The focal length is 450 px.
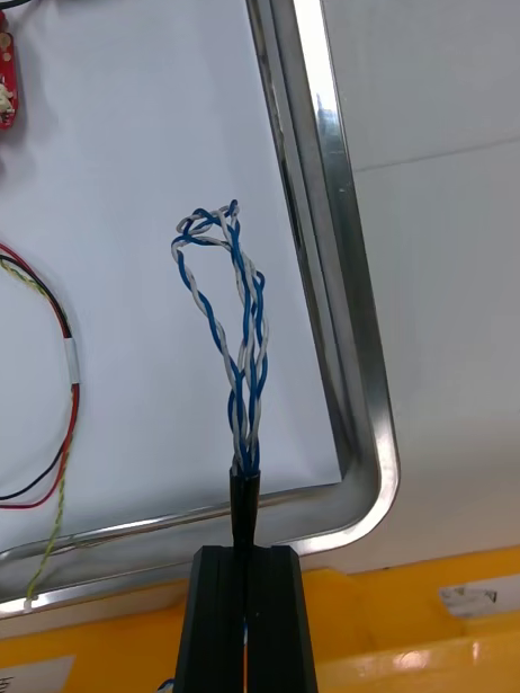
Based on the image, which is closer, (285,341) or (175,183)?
(175,183)

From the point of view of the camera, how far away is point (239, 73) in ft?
0.651

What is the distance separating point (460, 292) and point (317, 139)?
11.1 cm

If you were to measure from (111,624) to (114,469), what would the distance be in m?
0.101

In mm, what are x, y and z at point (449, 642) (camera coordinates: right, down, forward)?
(85, 132, 200)

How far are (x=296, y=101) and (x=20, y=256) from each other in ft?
0.480

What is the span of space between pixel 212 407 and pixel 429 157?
16.5 cm

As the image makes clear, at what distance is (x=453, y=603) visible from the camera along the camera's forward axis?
0.232 meters

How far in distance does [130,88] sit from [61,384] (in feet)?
0.482

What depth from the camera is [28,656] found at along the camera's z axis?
0.248 metres

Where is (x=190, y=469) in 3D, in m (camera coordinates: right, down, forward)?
(-0.038, 0.067, 0.243)

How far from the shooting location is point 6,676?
0.236 m

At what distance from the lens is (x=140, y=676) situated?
222 mm

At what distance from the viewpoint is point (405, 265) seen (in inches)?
8.91

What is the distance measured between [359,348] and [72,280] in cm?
14.2

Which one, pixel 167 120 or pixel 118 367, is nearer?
pixel 167 120

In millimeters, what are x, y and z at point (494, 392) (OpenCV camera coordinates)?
(128, 25, 246)

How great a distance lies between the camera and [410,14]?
19.9cm

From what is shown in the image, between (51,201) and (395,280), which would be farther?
(395,280)

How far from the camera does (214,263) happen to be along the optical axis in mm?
218

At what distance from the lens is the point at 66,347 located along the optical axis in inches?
8.76
